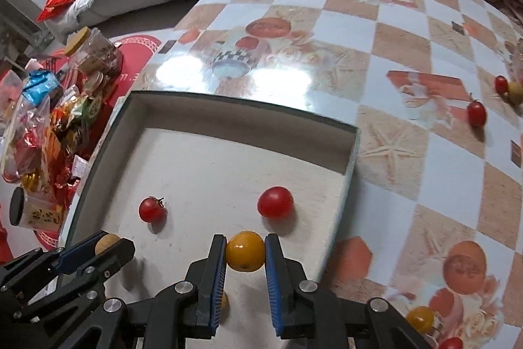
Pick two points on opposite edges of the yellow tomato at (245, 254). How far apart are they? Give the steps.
Physical span ≈ 2.0 cm
Edges: (245, 231), (245, 272)
Span in the image = 272 − 231 = 41 px
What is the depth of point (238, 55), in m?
0.223
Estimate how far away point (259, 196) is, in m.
0.173
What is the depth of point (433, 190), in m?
0.137
